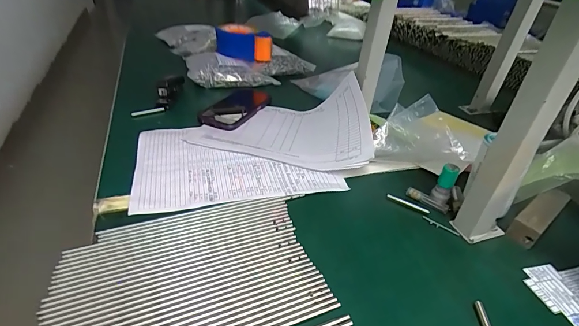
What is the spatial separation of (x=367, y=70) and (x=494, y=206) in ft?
1.018

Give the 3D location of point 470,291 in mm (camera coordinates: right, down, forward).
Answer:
(194, 137, 360)

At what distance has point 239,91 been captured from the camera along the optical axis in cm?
77.2

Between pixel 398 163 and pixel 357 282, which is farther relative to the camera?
pixel 398 163

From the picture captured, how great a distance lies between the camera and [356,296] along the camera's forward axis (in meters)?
0.338

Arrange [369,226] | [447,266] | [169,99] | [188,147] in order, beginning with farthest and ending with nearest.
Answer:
[169,99]
[188,147]
[369,226]
[447,266]

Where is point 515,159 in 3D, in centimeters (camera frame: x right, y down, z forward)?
(24.2, -0.3, 36.0)

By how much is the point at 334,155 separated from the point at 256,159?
123 millimetres

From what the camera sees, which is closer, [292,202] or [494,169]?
[494,169]

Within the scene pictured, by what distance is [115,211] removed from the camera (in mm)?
417

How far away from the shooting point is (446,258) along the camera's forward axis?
0.395m

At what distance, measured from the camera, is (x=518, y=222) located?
1.388ft

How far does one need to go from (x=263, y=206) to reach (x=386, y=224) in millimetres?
160

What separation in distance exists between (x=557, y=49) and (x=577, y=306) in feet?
0.890

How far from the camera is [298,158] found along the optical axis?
1.782ft

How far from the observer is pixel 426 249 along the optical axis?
0.405m

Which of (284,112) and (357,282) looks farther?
(284,112)

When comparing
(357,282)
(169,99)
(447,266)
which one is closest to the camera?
(357,282)

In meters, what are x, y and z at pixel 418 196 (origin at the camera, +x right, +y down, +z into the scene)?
(0.183, 0.047, 0.479)

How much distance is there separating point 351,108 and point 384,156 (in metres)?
0.116

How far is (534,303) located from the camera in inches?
14.28

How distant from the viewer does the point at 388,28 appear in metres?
0.564

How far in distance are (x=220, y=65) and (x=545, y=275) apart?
0.692 m
